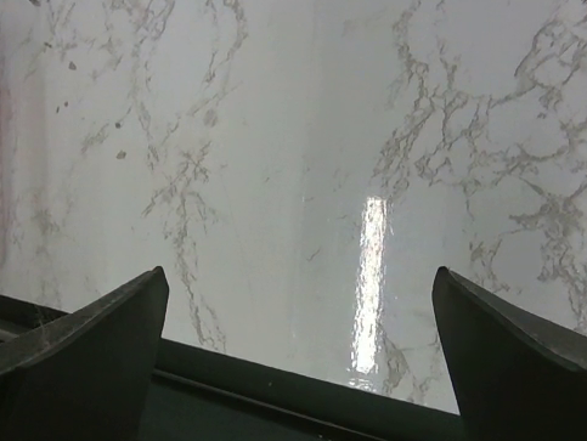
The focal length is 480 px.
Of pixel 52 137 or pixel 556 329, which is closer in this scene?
pixel 556 329

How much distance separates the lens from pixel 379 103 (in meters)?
0.286

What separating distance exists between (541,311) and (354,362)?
0.364ft

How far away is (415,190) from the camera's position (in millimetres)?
275

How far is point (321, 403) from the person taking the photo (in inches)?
12.00

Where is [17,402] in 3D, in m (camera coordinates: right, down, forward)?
(-0.043, 0.028, 0.074)

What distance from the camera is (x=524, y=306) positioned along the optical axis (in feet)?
0.810

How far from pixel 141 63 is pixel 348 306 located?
252mm

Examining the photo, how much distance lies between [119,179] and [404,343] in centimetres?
25.8

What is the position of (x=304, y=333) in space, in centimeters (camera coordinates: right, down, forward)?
(0.7, 7.3, 30.8)

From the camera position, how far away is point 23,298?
1.466 feet

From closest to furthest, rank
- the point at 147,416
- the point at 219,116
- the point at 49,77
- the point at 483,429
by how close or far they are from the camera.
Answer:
the point at 483,429, the point at 219,116, the point at 147,416, the point at 49,77

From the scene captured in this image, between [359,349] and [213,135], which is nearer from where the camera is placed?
[359,349]

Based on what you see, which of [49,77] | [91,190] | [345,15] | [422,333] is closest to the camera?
[422,333]

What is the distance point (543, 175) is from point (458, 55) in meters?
0.082

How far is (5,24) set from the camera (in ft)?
1.540

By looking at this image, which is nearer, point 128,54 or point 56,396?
point 56,396

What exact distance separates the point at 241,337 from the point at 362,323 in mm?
91

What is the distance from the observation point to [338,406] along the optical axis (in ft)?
0.982

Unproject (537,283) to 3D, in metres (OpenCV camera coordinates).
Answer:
(0.128, 0.033, 0.244)

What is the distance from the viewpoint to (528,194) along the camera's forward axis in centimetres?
24.7

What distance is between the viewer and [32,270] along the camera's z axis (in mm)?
441

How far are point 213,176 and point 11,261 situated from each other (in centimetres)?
25.0
